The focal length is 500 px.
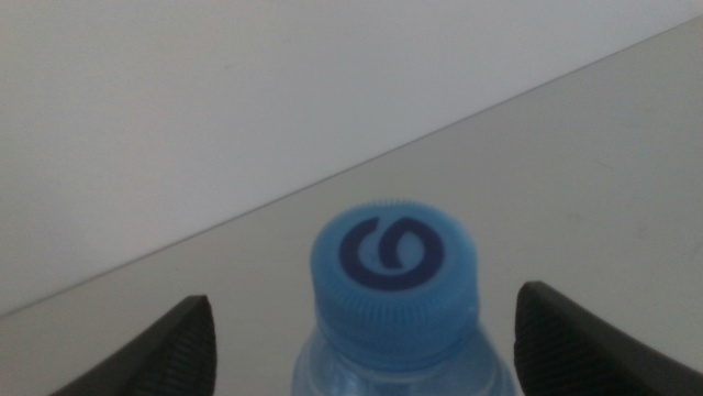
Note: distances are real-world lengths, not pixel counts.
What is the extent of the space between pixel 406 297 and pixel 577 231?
0.12 metres

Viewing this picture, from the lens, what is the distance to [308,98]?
1.087ft

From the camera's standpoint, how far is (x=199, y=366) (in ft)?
0.35

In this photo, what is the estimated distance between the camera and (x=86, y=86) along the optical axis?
0.26m

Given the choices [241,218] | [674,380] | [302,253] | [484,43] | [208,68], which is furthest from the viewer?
[484,43]

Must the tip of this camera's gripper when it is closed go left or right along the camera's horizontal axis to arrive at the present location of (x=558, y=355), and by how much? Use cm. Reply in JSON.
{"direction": "right", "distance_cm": 3.5}

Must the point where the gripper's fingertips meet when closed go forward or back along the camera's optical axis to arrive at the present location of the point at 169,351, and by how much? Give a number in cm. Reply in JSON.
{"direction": "back", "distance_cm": 2.6}

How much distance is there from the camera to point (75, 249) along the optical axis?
30.3cm

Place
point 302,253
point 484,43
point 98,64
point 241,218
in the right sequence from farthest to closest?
point 484,43, point 241,218, point 302,253, point 98,64

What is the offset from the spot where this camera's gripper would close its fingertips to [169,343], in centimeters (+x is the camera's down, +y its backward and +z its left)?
(-0.2, 2.6, 3.8)

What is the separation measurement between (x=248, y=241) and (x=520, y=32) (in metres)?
0.28

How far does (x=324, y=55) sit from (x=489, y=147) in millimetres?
156

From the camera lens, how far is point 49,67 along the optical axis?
24.3cm

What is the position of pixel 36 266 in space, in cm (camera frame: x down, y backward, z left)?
(3.9, -29.7, 19.0)

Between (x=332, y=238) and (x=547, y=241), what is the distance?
0.14 m

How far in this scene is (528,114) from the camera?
432mm

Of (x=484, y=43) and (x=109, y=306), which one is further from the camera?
(x=484, y=43)

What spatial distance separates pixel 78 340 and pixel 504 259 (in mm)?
248

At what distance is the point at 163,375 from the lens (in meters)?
0.09

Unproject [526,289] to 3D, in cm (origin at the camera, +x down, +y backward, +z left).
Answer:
(2.0, -11.3, -3.8)

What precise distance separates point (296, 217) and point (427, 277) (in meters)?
0.10

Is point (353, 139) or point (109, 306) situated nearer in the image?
point (109, 306)

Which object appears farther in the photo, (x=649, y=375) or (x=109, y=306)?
(x=109, y=306)

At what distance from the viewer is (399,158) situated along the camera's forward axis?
0.39m

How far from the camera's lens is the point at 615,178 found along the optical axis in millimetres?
358

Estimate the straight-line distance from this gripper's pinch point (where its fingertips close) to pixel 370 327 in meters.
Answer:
0.16

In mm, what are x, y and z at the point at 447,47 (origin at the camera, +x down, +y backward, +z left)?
(-115, -373, -68)
